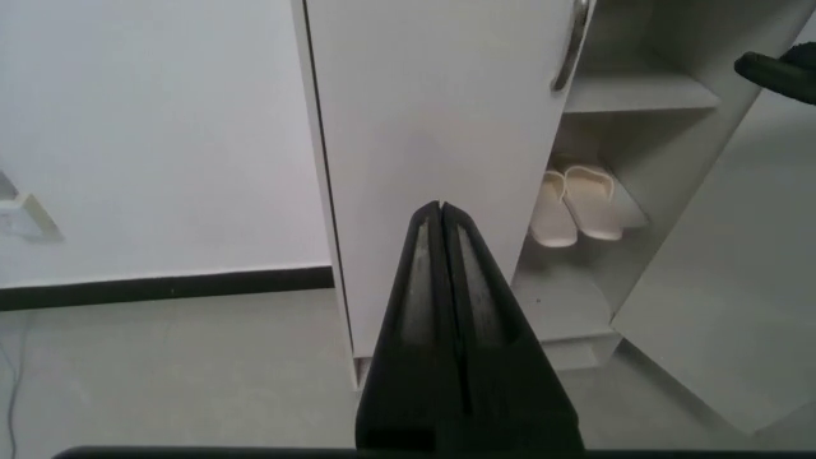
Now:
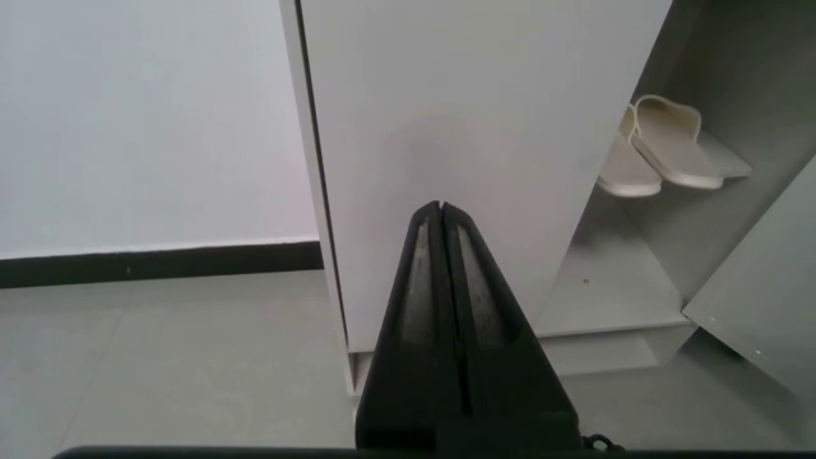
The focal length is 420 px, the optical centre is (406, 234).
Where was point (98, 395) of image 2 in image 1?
[156, 392]
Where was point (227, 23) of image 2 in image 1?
[262, 113]
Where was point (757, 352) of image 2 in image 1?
[659, 356]
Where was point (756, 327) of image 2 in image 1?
[656, 337]
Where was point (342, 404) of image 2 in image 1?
[348, 398]
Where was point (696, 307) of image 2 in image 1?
[619, 321]
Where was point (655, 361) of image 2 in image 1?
[598, 363]
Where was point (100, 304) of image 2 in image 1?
[149, 318]
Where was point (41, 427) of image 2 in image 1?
[115, 417]
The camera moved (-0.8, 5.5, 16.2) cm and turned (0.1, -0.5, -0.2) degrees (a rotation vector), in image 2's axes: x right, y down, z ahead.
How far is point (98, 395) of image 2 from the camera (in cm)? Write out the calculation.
In image 1: (156, 392)
Lens distortion: small
Without the rotation = (156, 392) rotated by (-0.1, 0.5, 0.2) degrees = (160, 391)
Parallax in x = 160 - 98 = 62 px
Pixels from centre = 160 - 406 = -246 px
Depth = (focal length * move right - pixels from centre * move ahead) / parallax = (420 * (-0.8) - (-246) * 16.2) / 62 = (-336 - (-3985.2)) / 62 = 3649.2 / 62 = 58.9 cm
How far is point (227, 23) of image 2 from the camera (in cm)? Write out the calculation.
In image 1: (262, 113)
Lens distortion: small
Without the rotation = (262, 113) rotated by (-0.1, 0.5, 0.2) degrees = (267, 114)
Parallax in y = 114 - 23 = 91 px
Pixels from centre = 114 - 234 = -120 px
Depth = (focal length * move down - pixels from centre * move ahead) / parallax = (420 * 5.5 - (-120) * 16.2) / 91 = (2310 - (-1944)) / 91 = 4254 / 91 = 46.7 cm
